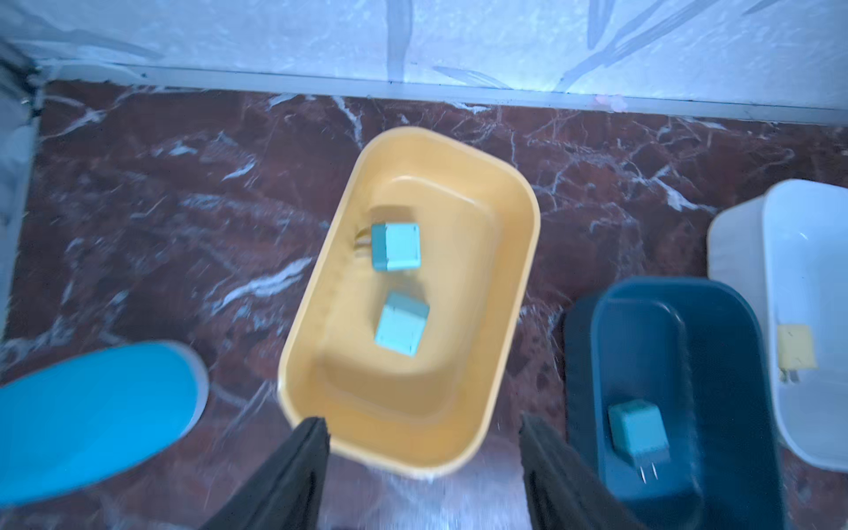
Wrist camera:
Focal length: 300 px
Prompt: I'd like the distance from the camera to the yellow bin at (519, 237). (Unit: cm)
Response: 27.4

Prompt: the yellow bin at (519, 237) how wide
(Unit: cm)
Response: 16.4

Prompt: The yellow bin at (519, 237), length end to end (cm)?
Response: 24.7

